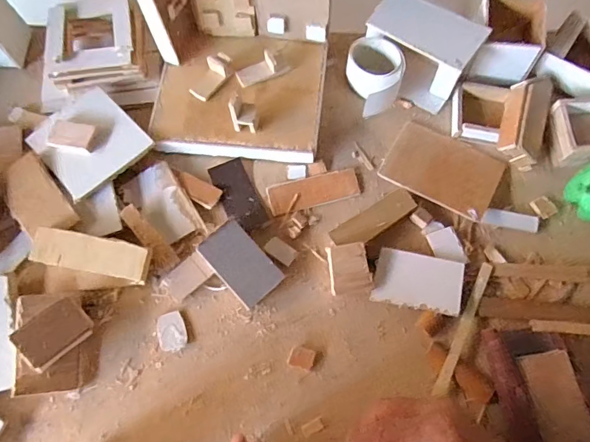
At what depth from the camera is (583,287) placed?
414mm

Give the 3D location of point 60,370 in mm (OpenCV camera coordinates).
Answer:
(-202, 129, 382)

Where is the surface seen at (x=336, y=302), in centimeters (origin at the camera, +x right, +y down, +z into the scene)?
(3.9, 7.6, 41.3)

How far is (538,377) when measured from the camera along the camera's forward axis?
14.58 inches

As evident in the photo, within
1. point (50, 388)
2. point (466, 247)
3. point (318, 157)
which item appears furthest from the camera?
point (318, 157)

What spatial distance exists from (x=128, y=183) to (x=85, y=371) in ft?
0.59

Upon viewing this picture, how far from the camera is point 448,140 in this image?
473 mm

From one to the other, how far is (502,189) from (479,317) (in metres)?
0.14

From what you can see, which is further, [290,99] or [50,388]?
[290,99]

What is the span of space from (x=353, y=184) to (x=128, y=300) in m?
0.24

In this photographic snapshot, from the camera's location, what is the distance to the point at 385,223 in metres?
0.43

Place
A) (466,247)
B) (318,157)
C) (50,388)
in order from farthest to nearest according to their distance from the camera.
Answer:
(318,157) > (466,247) > (50,388)

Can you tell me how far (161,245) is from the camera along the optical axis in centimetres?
42.1

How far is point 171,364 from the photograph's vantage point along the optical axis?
392mm

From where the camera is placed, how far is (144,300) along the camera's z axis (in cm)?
41.1

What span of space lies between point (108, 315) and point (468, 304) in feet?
1.09

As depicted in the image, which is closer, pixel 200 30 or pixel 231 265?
pixel 231 265

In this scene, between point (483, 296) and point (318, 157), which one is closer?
point (483, 296)

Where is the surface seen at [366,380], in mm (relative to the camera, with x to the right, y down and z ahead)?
(63, 140, 387)

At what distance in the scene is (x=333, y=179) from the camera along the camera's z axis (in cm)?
45.2

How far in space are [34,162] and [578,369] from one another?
1.764 ft

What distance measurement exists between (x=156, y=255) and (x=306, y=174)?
16.9cm

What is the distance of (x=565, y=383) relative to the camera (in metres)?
0.37
